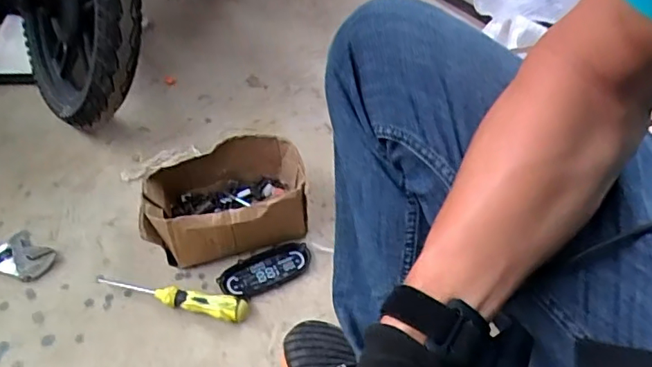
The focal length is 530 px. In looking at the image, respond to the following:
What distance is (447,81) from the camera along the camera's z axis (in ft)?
1.264

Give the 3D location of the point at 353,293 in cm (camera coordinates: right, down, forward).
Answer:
(2.6, 10.7, 51.4)

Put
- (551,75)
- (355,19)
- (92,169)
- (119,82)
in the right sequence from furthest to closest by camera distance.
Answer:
(92,169)
(119,82)
(355,19)
(551,75)

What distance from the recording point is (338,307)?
20.47 inches

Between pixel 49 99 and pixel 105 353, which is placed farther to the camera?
pixel 49 99

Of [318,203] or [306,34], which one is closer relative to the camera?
[318,203]

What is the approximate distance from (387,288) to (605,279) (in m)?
0.169

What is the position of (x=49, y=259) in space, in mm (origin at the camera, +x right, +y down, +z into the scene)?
(-383, 105, 735)

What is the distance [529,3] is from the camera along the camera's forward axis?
105.6cm

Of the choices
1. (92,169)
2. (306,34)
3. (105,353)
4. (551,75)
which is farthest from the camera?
(306,34)

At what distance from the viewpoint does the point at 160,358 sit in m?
0.662

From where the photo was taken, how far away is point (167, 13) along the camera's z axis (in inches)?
46.32

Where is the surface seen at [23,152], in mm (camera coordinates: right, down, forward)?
(-507, -52, 892)

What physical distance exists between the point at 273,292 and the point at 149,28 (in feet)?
2.355

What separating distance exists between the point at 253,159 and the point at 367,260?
39.3 centimetres

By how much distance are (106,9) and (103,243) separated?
0.325 meters

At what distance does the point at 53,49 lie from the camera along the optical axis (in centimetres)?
93.4

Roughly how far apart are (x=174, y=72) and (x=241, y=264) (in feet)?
1.575

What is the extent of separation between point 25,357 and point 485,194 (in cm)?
61.2

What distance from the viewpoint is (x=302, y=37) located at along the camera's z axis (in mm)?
1157

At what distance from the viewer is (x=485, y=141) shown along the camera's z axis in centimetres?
33.6

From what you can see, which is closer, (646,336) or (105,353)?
(646,336)

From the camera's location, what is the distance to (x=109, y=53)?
725mm
